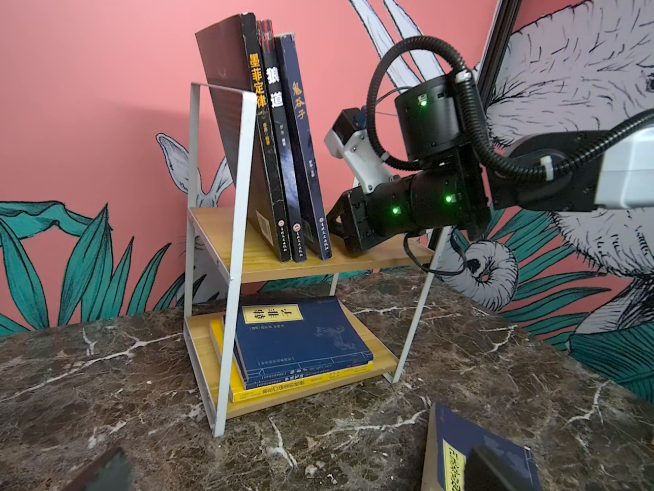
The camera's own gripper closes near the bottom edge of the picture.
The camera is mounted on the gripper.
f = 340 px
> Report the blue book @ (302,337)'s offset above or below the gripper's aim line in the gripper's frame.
Down by 215 millimetres.
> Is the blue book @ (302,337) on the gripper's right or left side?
Right.
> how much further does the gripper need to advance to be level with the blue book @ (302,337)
336 millimetres.
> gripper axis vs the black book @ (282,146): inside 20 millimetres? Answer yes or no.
No.
